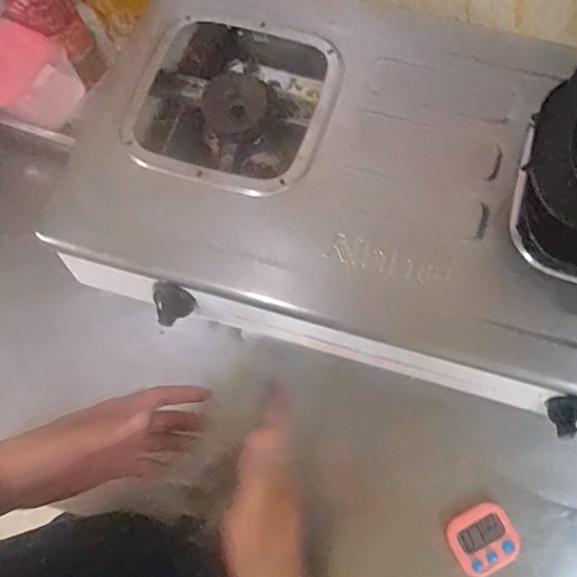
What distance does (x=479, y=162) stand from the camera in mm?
491

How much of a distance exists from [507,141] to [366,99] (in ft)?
0.51

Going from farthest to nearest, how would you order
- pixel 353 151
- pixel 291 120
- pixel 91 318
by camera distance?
pixel 91 318 > pixel 291 120 > pixel 353 151

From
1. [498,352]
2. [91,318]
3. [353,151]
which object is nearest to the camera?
[498,352]

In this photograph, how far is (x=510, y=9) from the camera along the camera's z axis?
74.2cm

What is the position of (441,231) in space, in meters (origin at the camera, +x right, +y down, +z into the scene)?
(0.157, -0.056, 0.485)

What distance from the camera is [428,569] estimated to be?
529mm

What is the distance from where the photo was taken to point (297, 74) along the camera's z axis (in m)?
0.69

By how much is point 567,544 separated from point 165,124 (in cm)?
69.2

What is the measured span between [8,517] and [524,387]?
0.45m

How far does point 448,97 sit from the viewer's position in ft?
1.72

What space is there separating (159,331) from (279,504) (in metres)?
0.32

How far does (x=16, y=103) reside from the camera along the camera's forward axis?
659 millimetres

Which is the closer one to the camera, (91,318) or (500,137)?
(500,137)

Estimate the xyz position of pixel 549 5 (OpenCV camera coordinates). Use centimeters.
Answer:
(39.5, -42.0, 71.9)

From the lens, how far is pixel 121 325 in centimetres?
63.0

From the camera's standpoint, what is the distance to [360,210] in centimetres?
49.8

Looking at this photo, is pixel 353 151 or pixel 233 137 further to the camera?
pixel 233 137

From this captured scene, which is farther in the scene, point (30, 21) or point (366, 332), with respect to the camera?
point (30, 21)

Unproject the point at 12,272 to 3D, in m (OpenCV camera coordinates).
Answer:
(-0.327, -0.016, 0.671)

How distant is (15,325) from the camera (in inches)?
25.44

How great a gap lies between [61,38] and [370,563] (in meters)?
0.74
